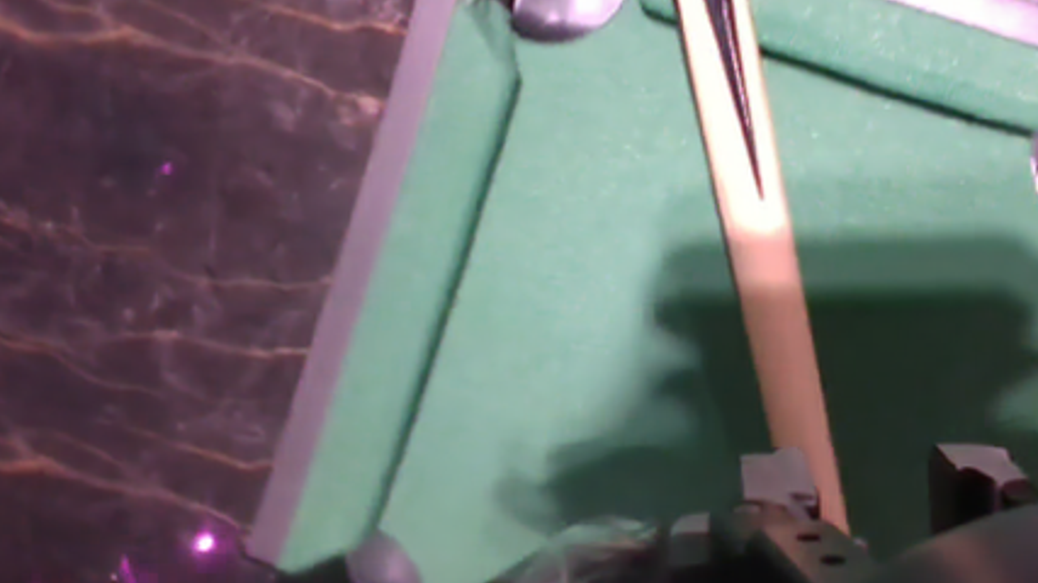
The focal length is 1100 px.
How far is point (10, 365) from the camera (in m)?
0.366
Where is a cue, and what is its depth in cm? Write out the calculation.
Location: (752, 202)
Edges: (711, 164), (776, 151)
Size in pixels = sqrt((776 - 711)^2 + (164 - 151)^2) = 66 px
True size: about 1.6 cm
Distance = focal length * true size / size in pixels = 1100 * 1.6 / 66 = 26.7 cm
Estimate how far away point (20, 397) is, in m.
0.367
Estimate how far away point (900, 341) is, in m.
0.284
